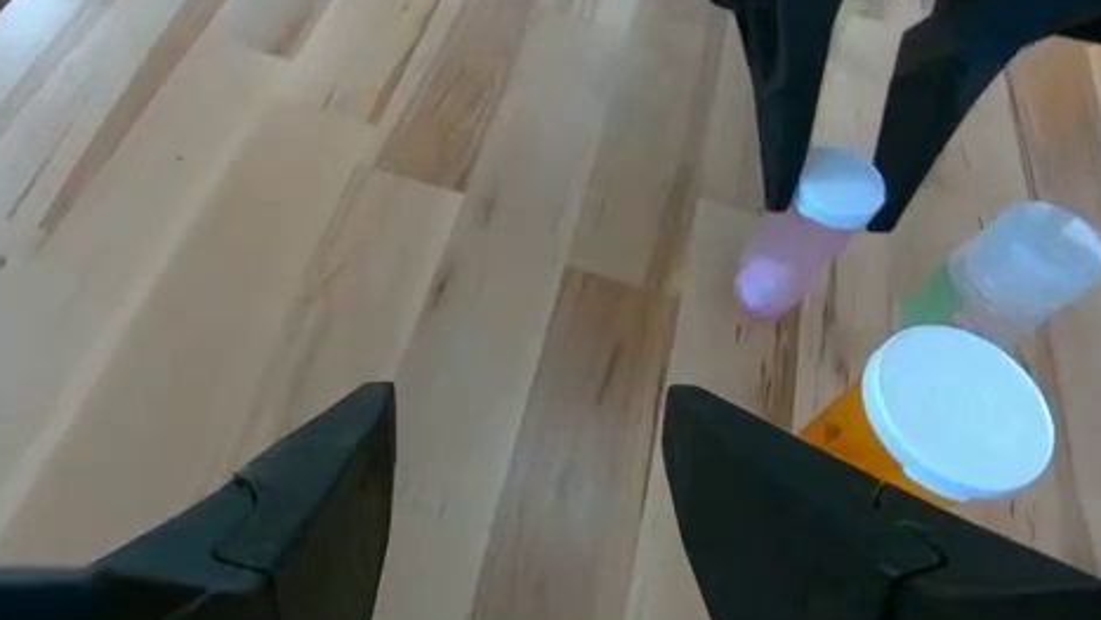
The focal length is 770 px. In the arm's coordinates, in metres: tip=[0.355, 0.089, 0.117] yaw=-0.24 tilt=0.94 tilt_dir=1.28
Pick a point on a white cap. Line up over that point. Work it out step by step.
White cap: at (953, 401)
Going straight down, the gripper lands at: (480, 606)
Gap right in the image ≈ 0.114 m
Gap up in the image ≈ 0.037 m
Image right, in the arm's axes = (cos(yaw), sin(yaw)) = (cos(-0.24), sin(-0.24)) = (0.971, -0.238)
Image up, in the arm's axes = (-sin(yaw), cos(yaw)) = (0.238, 0.971)
Move = gap right × image right + gap up × image up = 0.114 × (0.971, -0.238) + 0.037 × (0.238, 0.971) = (0.119, 0.009) m
Target = tip + move = (0.355, 0.089) + (0.119, 0.009) = (0.474, 0.098) m
Distance to move = √(0.119² + 0.009²) = 0.119 m
Lined up before moving (within 0.02 m)? 0.119 ≥ 0.02, so no
